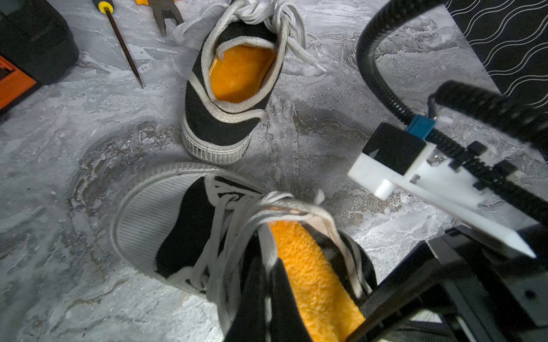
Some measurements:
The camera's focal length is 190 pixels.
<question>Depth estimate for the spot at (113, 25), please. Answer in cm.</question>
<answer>22.2cm</answer>
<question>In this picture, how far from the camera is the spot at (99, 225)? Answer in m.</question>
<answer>0.179m</answer>
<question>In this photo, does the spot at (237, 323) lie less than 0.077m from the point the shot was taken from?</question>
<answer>Yes</answer>
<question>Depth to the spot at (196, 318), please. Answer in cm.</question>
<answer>18.1cm</answer>
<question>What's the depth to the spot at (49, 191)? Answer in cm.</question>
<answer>17.6cm</answer>
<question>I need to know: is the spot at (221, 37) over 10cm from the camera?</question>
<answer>Yes</answer>
